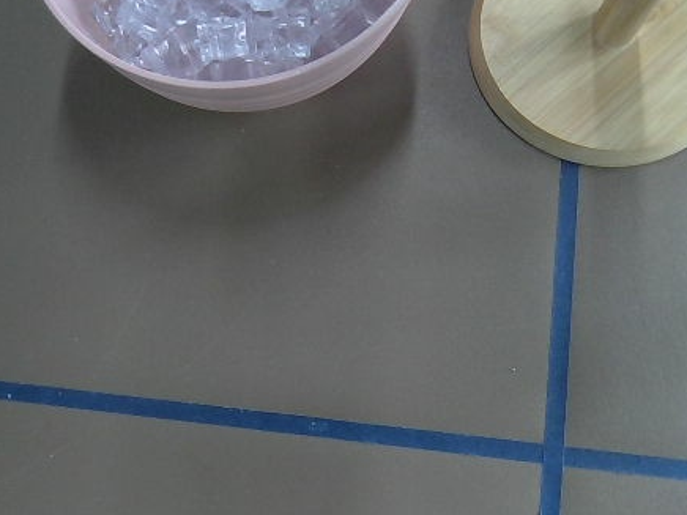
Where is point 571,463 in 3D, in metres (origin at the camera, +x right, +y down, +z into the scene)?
(0.115, 0.105, 0.369)

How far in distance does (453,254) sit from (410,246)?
2.3cm

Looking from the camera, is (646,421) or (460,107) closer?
(646,421)

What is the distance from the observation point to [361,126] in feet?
1.36

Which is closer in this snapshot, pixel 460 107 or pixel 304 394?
pixel 304 394

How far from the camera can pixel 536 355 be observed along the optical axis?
38.2 cm

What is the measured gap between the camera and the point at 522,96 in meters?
0.41

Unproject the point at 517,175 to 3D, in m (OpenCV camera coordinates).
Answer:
(0.096, -0.045, 0.406)

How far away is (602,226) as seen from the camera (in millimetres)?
398

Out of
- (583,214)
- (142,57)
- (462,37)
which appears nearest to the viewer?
(142,57)

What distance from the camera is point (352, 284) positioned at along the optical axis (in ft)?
1.29

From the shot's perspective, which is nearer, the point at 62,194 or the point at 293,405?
the point at 293,405

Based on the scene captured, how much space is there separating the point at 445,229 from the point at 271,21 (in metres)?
0.14

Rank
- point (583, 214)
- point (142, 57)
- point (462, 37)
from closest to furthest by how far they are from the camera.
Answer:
point (142, 57), point (583, 214), point (462, 37)

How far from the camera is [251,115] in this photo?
0.42 m

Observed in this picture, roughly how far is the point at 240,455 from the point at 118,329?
0.312 ft

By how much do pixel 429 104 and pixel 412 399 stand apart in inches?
6.52

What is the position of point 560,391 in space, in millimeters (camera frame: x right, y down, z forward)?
(112, 69, 378)

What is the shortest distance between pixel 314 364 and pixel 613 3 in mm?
243

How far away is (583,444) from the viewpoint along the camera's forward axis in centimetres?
37.1

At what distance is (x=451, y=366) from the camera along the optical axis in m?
0.38

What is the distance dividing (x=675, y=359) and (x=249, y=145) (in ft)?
0.84

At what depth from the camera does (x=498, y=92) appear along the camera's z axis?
1.339 feet
